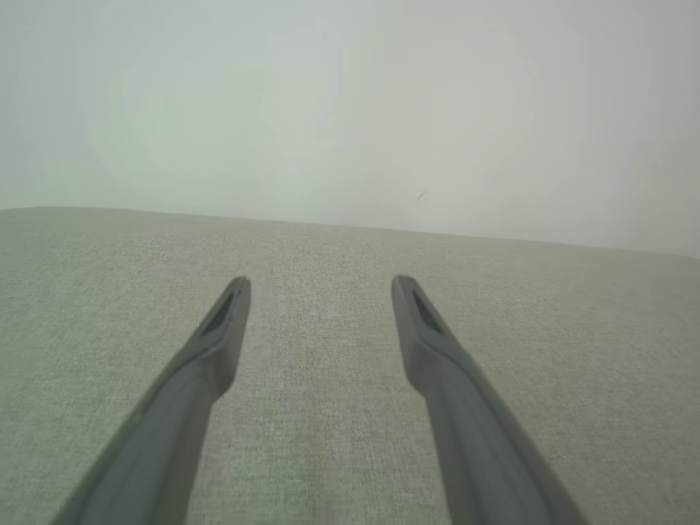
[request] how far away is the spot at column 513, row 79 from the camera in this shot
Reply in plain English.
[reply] Somewhere near 52.6 cm.
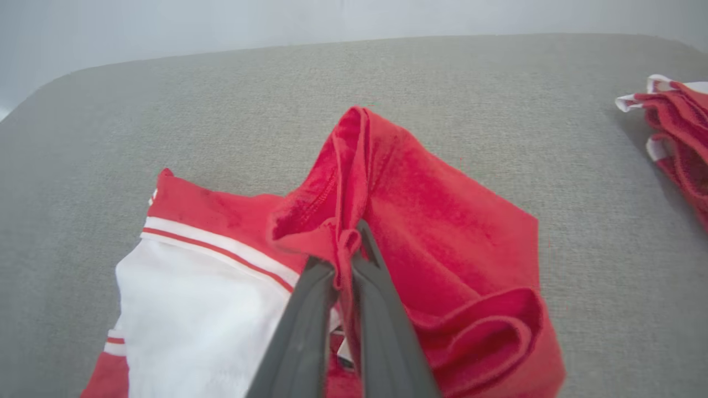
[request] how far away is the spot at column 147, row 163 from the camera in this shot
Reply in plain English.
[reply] Somewhere near 25.5 cm.
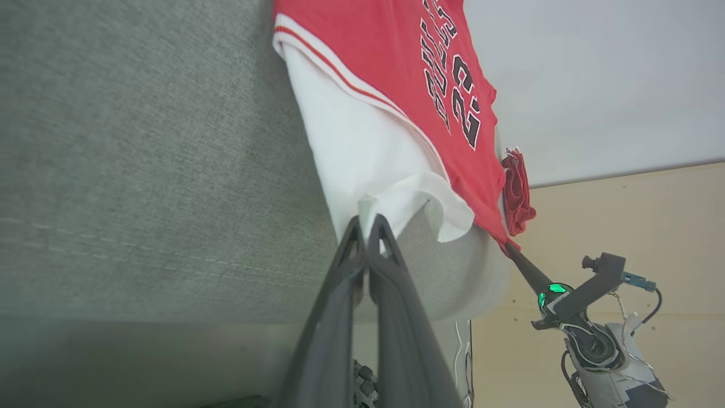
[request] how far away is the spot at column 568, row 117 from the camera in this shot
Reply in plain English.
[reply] Somewhere near 86.4 cm.
